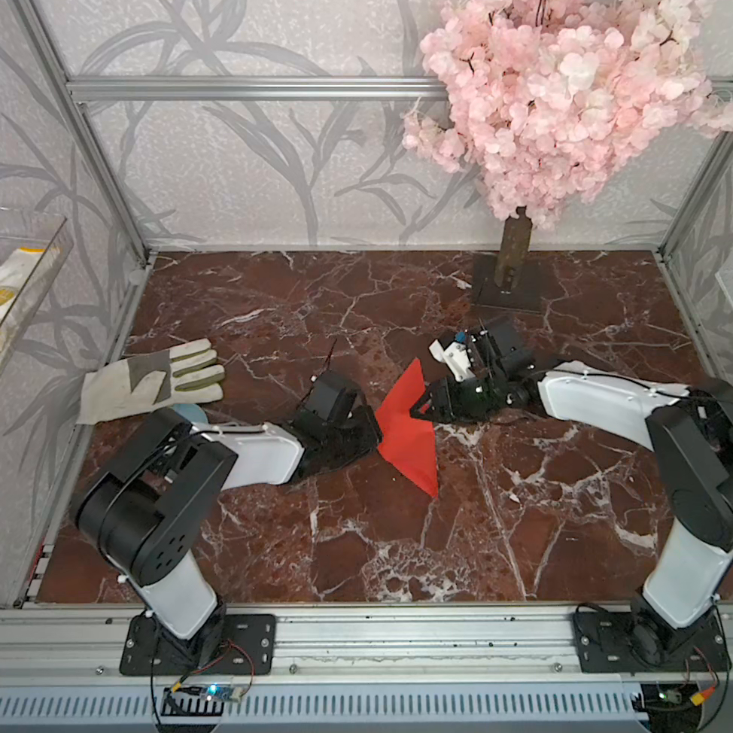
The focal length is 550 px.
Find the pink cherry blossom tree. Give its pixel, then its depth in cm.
(558, 83), 61.0 cm
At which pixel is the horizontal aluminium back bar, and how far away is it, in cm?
(86, 89), 95.4 cm
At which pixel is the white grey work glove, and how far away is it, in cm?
(189, 373), 101.9 cm
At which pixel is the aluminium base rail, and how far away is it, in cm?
(4, 646), 76.9 cm
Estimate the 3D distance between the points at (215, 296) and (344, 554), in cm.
58.4
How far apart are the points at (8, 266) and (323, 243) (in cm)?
64.5
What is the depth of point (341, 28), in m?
0.909
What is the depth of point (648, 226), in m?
1.241
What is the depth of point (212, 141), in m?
1.070
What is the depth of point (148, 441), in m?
0.504
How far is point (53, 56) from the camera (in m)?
0.902
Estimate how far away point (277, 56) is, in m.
0.940
